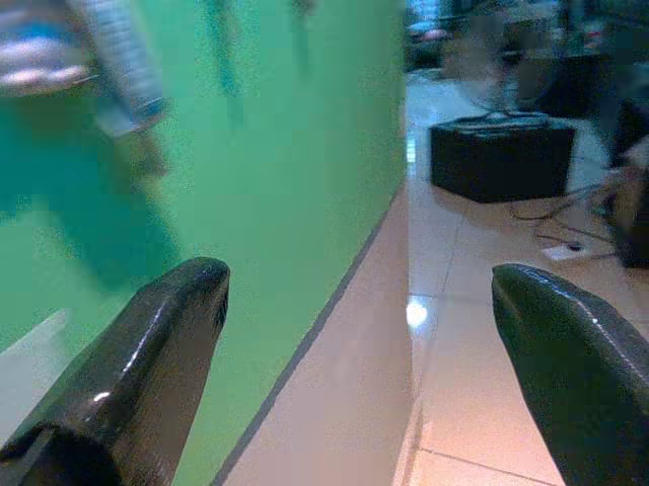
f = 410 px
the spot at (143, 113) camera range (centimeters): 13.4
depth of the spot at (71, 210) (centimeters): 13.5
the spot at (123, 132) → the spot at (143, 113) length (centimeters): 1.5
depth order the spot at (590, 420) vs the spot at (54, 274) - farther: spot at (54, 274)
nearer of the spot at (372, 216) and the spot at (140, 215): spot at (140, 215)
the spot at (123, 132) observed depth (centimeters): 14.3
